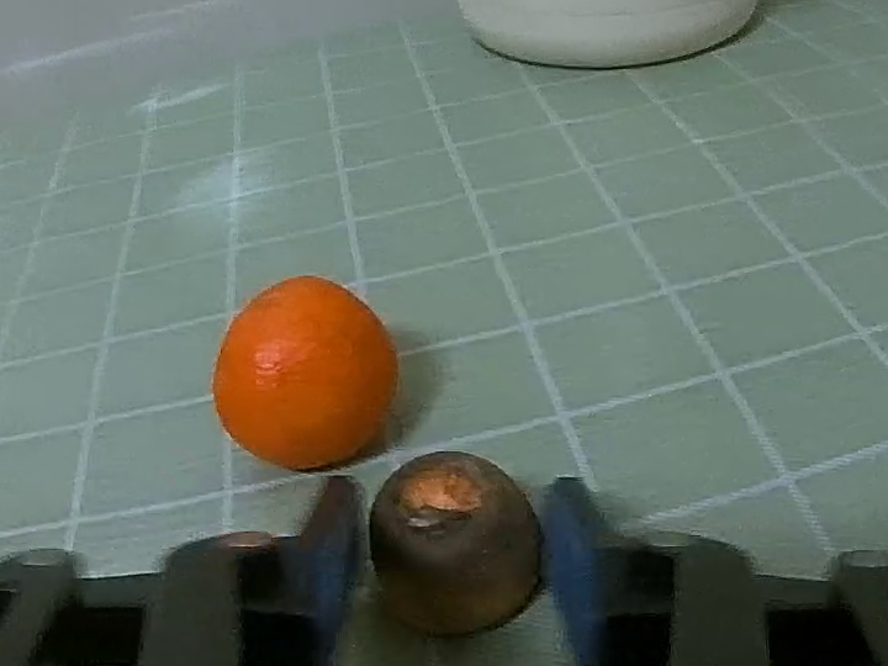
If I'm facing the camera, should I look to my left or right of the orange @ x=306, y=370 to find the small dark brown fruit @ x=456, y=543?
left
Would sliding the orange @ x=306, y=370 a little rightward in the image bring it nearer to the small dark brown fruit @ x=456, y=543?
yes
